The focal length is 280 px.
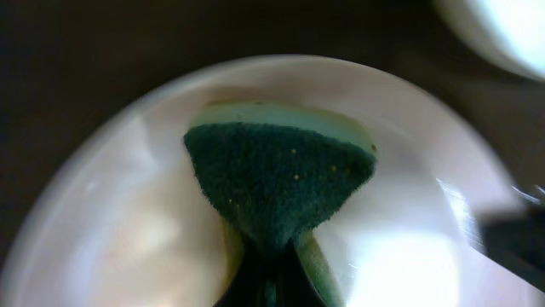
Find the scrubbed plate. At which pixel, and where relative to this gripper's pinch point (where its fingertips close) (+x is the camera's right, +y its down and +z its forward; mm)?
(102,212), offset (-61, -12, 4)

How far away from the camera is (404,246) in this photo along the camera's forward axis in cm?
12.3

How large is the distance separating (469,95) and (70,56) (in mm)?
176

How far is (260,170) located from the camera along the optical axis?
0.079m

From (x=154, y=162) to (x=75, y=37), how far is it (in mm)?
57

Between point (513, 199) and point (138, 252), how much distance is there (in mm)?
175

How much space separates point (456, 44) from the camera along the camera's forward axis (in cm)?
13.3

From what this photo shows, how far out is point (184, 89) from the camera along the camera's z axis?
0.102 m

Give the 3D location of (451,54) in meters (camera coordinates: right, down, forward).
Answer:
(0.087, -0.048, 0.133)

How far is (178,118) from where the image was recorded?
101 mm

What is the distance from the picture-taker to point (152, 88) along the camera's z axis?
0.108m

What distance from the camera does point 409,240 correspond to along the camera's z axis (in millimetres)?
124

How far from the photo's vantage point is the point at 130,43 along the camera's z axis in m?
0.107

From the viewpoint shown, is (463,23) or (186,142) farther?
(463,23)

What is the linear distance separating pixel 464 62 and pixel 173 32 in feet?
0.446

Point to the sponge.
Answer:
(282, 178)

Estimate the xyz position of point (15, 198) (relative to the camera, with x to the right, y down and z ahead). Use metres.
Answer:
(-0.093, 0.016, 0.099)

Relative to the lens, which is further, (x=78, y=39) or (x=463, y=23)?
(x=463, y=23)
